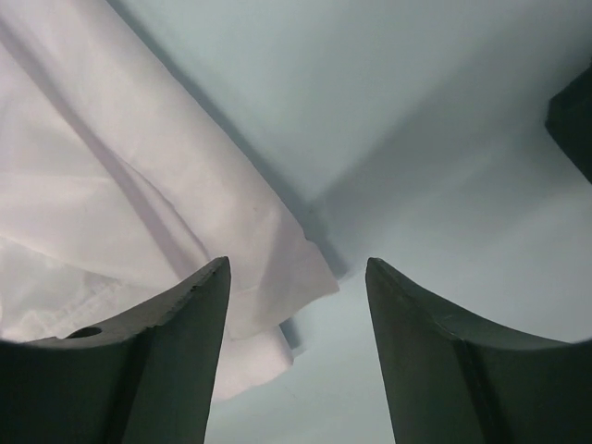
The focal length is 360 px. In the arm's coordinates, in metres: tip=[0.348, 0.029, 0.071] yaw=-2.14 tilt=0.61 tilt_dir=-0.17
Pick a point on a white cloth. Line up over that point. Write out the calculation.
White cloth: at (126, 190)
Spot straight below the gripper: (324, 222)
Error right in the picture: about -0.120 m
Error up in the picture: about 0.013 m
Picture right, in the arm's axes = (cos(yaw), sin(yaw)) = (cos(-2.14), sin(-2.14)) = (-0.539, -0.842)
Picture up, in the arm's axes = (-sin(yaw), cos(yaw)) = (0.842, -0.539)
Move = error right * picture right + error up * picture up = -0.120 * (-0.539, -0.842) + 0.013 * (0.842, -0.539) = (0.076, 0.094) m
New position = tip + move = (0.348, 0.029) + (0.076, 0.094) = (0.424, 0.123) m
Distance to move = sqrt(0.076^2 + 0.094^2) = 0.121 m
Already lined up (within 0.02 m)? 0.121 >= 0.02, so no
